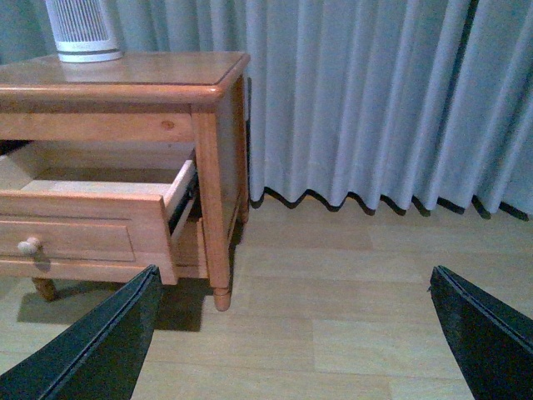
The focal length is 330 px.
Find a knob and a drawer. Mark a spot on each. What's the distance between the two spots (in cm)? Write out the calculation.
Knob: pixel (28, 247), depth ≈ 43.3 cm
Drawer: pixel (104, 206), depth ≈ 40.4 cm
Gap in the image plane ≈ 12.8 cm
Depth gap = 43.3 − 40.4 = 2.9 cm
Total distance = √(gap in the image plane² + depth gap²) = √(12.8² + 2.9²) = 13.1 cm
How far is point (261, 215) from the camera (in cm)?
112.2
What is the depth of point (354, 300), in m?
0.799
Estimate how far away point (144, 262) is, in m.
0.445
